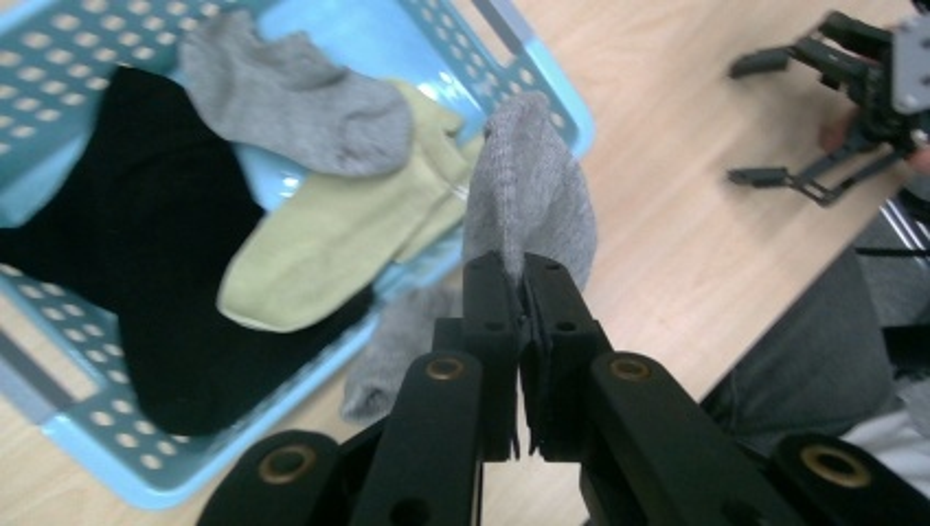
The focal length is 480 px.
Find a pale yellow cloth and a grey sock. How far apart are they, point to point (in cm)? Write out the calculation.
Pale yellow cloth: pixel (354, 224), depth ≈ 30.3 cm
Grey sock: pixel (286, 104), depth ≈ 28.8 cm
Gap across the image ≈ 8.1 cm
Depth gap = 30.3 - 28.8 = 1.5 cm
Distance = sqrt(gap across the image^2 + depth gap^2) = sqrt(8.1^2 + 1.5^2) = 8.2 cm
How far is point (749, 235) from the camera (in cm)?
38.4
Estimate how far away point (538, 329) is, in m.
0.085
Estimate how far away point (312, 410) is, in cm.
30.5
